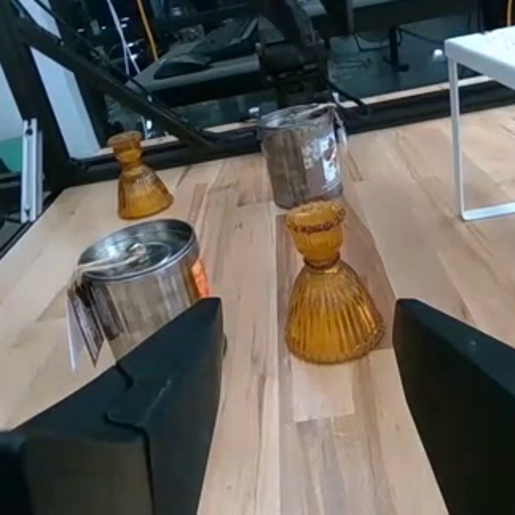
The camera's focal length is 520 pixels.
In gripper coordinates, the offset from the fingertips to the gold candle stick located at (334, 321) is 3 cm right, 12 cm down and 19 cm forward.
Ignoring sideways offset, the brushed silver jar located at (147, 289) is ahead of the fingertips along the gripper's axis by 18 cm.
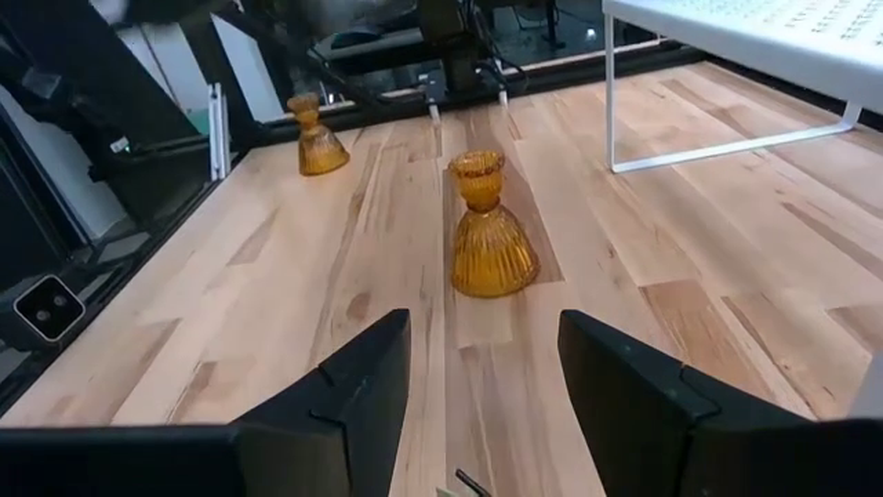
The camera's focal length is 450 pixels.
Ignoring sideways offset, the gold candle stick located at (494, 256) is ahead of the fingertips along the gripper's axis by 20 cm.
